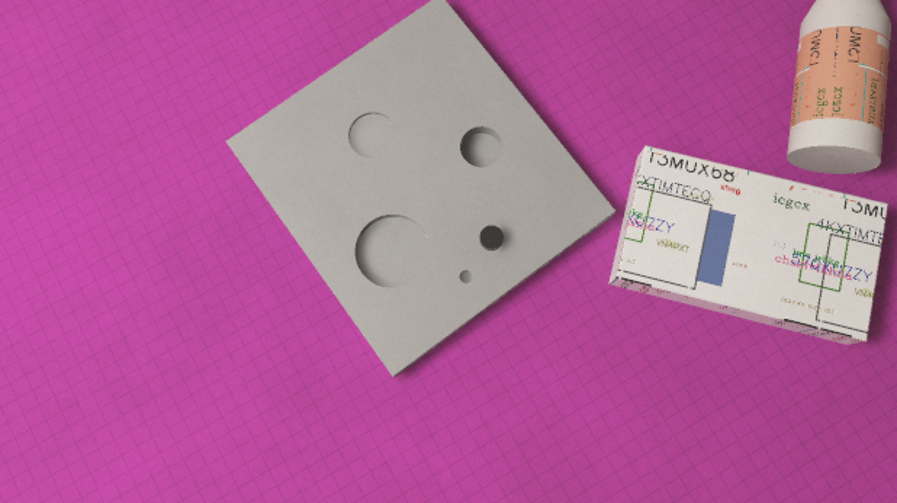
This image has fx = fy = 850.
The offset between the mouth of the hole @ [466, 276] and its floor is 5 millimetres.
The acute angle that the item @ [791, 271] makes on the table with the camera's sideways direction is 15°.
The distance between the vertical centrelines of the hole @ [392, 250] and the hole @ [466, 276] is 42 millimetres.
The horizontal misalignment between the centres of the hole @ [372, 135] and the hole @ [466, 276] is 95 millimetres.
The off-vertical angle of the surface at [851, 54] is 80°.
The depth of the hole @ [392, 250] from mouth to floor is 7 millimetres.
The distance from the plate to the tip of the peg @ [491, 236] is 7 millimetres.
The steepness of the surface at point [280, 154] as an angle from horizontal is 0°.
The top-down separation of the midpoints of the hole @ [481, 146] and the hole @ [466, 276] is 73 millimetres.
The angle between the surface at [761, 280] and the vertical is 90°.
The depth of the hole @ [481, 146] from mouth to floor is 12 millimetres.
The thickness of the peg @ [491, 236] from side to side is 13 millimetres.
